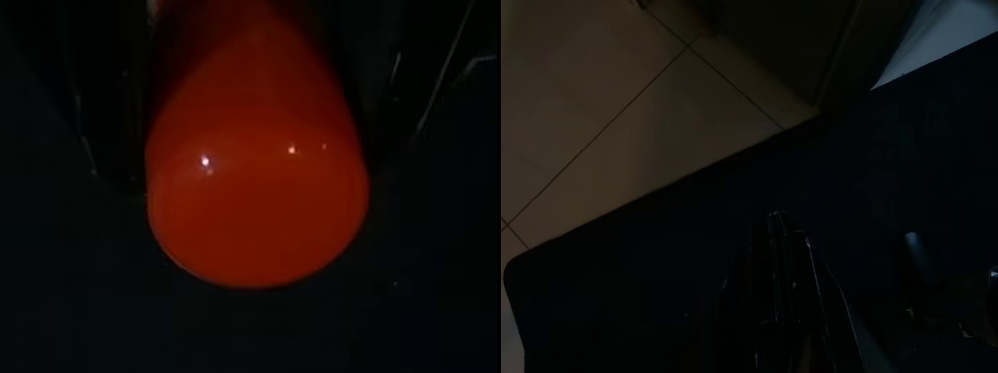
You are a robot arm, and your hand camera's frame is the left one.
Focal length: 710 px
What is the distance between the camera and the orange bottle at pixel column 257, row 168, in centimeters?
7.2 cm
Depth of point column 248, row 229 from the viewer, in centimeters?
7.8 cm
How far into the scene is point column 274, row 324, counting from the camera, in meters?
0.680 m
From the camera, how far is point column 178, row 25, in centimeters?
9.1 cm
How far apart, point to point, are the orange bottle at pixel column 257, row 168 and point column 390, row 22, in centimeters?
2.0 cm
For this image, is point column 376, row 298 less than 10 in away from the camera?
no
